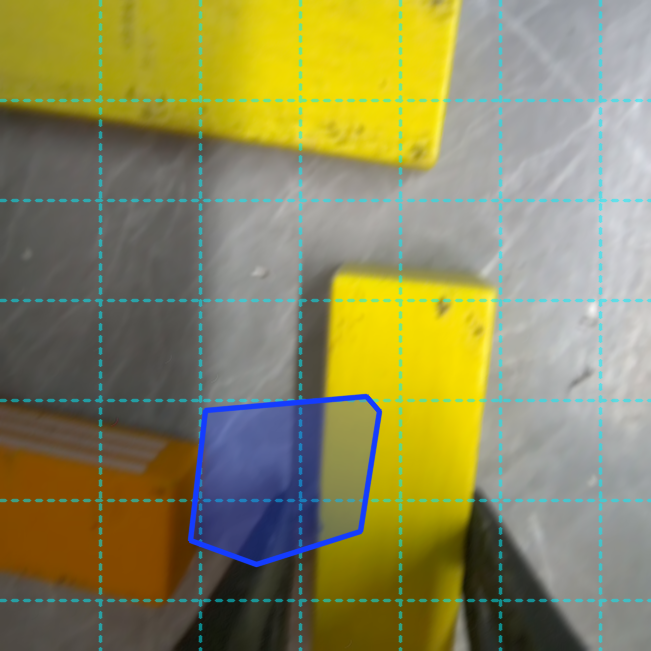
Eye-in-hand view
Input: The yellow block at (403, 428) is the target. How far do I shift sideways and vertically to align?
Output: 0.2 inches to the right, 1.2 inches up
